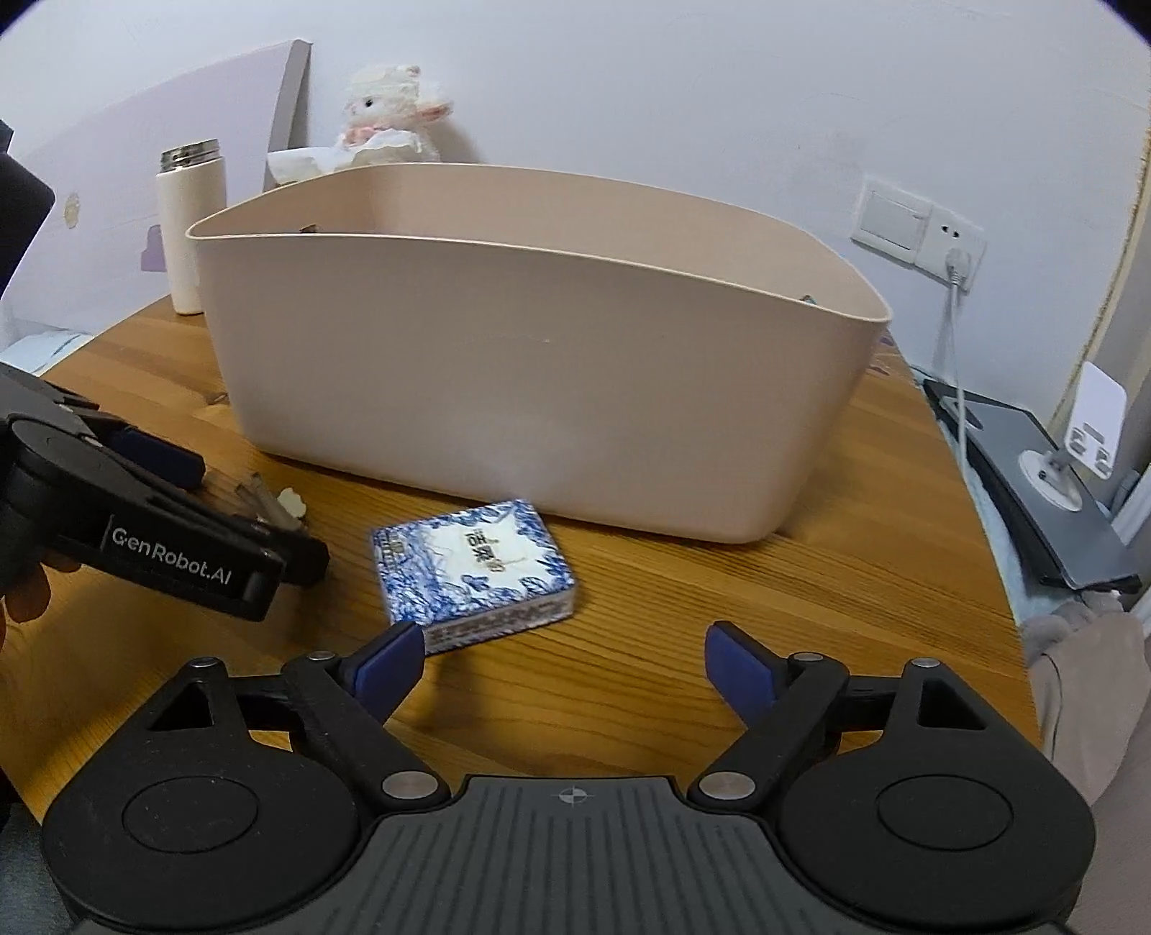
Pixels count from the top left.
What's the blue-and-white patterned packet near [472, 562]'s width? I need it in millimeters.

65 millimeters

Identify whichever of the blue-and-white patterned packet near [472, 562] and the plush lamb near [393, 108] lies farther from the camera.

The plush lamb

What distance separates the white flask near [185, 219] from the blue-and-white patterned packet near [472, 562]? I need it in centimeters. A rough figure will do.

40 centimeters

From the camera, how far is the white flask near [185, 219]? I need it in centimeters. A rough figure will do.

31 centimeters

